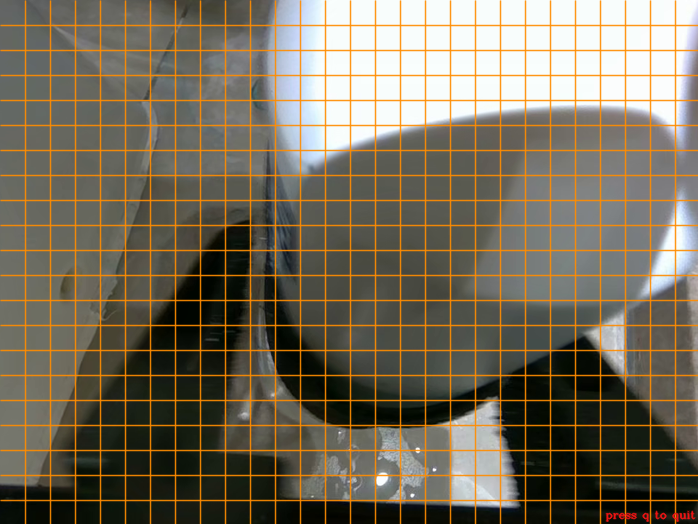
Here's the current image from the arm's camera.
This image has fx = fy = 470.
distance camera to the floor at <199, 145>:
0.308 m
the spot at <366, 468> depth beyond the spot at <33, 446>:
0.050 m
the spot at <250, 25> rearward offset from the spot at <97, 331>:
0.100 m
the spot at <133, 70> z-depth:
0.321 m
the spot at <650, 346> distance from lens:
0.293 m
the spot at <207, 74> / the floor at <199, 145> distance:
0.061 m
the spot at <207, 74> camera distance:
0.330 m
